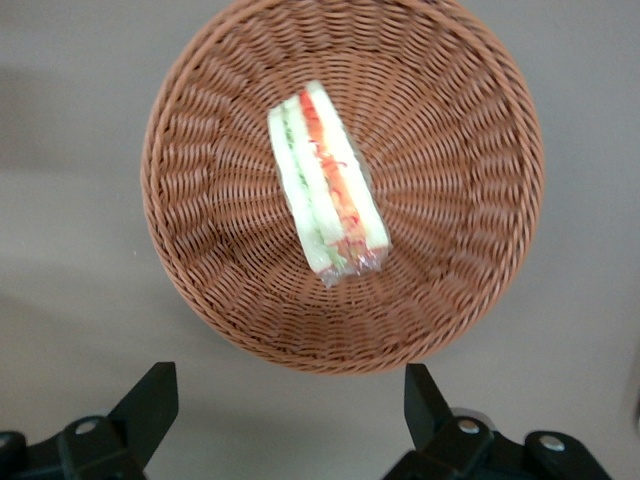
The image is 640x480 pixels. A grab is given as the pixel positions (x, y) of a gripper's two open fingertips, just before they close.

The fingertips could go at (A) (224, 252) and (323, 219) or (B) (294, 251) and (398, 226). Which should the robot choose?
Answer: B

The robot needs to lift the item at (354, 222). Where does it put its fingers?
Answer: [[294, 246], [390, 201]]

